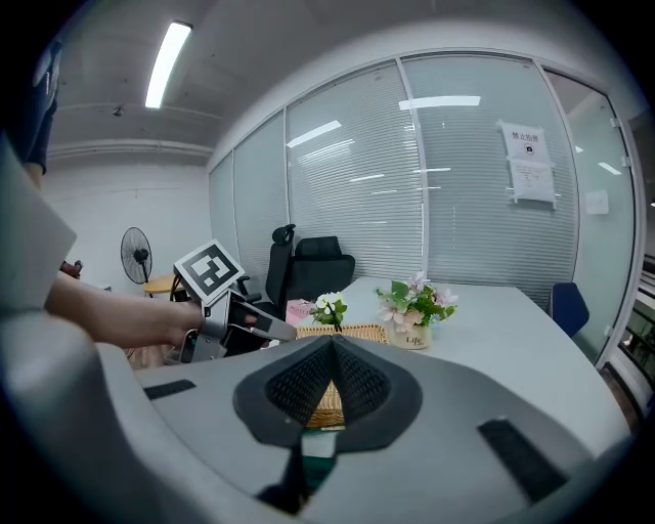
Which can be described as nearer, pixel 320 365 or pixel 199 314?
pixel 320 365

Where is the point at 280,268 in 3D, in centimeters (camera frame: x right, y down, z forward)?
(-38.0, 6.3, 114.1)

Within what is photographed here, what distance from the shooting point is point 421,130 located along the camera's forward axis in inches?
28.00

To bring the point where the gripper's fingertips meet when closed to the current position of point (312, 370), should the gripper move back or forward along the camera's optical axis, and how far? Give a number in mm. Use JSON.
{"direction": "back", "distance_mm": 26}

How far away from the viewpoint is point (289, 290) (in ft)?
3.738

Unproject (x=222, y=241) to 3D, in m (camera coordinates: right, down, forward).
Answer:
(-1.758, -0.314, 2.201)

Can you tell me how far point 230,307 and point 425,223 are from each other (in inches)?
38.74

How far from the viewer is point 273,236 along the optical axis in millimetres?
1292

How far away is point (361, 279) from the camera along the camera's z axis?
1009 mm

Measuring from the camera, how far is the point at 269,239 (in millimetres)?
1550

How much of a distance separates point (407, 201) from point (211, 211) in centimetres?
307.7

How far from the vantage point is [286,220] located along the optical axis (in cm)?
137.8

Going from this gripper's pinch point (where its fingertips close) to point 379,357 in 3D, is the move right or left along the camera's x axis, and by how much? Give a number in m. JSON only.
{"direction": "right", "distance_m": 0.033}

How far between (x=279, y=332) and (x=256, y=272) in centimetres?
179.8

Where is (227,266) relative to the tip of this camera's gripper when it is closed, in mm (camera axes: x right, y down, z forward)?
(-125, -45, 69)

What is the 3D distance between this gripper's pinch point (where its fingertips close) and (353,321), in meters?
0.476

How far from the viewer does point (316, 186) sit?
1.155m

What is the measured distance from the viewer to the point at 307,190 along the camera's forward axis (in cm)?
120.5

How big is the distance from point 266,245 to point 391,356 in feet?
5.567

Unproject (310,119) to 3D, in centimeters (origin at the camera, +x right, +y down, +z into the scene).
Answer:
(-17.6, -122.6, 105.9)

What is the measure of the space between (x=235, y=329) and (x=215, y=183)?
9.997ft

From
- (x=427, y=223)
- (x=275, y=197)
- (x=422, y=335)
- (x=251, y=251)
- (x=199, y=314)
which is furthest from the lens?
(x=251, y=251)

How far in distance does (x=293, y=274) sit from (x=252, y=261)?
0.952 meters

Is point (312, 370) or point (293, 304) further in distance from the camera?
point (293, 304)

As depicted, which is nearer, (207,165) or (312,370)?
(312,370)

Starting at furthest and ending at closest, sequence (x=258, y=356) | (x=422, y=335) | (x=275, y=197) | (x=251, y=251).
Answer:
1. (x=251, y=251)
2. (x=275, y=197)
3. (x=422, y=335)
4. (x=258, y=356)

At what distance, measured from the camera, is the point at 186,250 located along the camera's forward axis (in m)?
2.125
